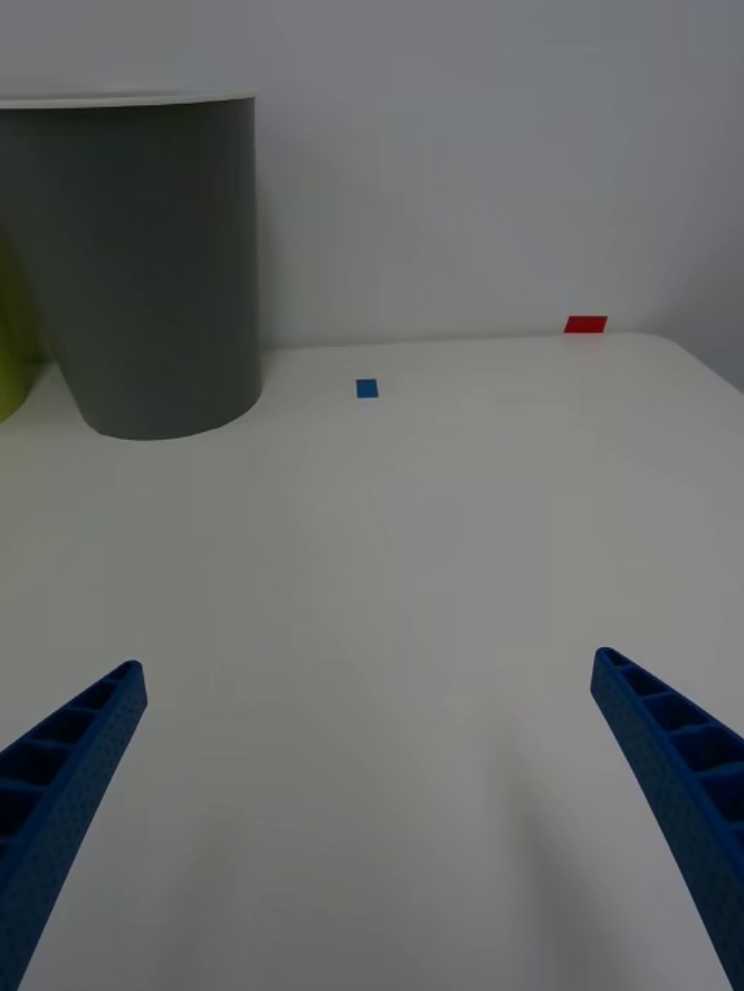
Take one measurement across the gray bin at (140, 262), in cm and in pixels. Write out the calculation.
Physical size ≈ 24.0 cm
Edges: (125, 98), (134, 439)
Size in pixels = sqrt((134 - 125)^2 + (439 - 98)^2) = 341 px
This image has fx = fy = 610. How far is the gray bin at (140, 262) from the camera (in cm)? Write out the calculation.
Distance = focal length * physical size / size in pixels = 610 * 24.0 / 341 = 42.9 cm
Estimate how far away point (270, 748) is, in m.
0.270
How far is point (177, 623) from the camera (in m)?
0.336
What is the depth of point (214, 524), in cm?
40.6
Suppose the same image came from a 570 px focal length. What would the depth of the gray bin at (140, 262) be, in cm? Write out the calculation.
Distance = focal length * physical size / size in pixels = 570 * 24.0 / 341 = 40.1 cm
